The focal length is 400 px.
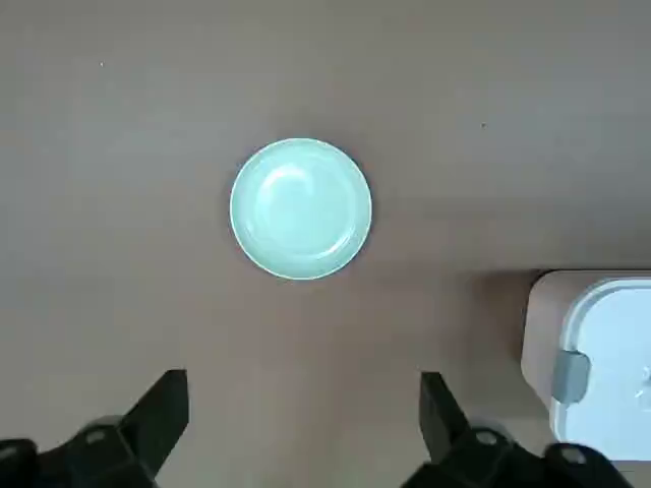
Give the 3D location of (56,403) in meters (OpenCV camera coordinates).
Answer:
(-0.437, 0.248, 0.630)

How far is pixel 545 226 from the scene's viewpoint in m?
0.589

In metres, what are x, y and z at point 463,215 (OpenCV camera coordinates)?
(0.201, -0.051, 0.584)

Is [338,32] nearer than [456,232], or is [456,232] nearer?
[338,32]

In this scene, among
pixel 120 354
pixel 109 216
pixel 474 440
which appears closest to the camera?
pixel 474 440

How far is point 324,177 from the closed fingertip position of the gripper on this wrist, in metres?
0.433

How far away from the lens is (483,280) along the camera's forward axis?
23.75 inches

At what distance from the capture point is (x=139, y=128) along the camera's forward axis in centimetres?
55.3

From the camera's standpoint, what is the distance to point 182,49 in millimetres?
534

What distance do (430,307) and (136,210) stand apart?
0.463m

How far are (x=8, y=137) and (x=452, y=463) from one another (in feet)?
2.288

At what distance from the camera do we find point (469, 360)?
0.628 m

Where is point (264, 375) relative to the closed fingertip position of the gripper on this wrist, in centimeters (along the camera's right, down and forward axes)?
(-9.1, 15.0, 47.1)

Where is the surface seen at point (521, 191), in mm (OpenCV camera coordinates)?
(286, -86, 579)

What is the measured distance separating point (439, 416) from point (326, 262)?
0.469 meters

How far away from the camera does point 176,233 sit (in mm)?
582

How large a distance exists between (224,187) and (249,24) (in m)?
0.223

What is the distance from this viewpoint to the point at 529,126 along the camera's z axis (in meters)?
0.561

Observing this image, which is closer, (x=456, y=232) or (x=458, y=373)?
(x=456, y=232)

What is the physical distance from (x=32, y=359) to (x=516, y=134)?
812 mm

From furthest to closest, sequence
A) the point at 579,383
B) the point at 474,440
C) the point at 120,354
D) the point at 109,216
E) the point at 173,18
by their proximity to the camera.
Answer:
1. the point at 120,354
2. the point at 109,216
3. the point at 173,18
4. the point at 579,383
5. the point at 474,440

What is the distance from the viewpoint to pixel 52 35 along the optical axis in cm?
52.8

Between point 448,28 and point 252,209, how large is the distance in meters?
0.367

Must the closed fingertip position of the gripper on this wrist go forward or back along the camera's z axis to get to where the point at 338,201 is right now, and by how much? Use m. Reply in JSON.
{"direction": "forward", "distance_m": 0.412}

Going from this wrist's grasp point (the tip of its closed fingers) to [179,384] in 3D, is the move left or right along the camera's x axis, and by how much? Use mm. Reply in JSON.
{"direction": "left", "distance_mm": 42}

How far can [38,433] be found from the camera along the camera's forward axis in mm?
640
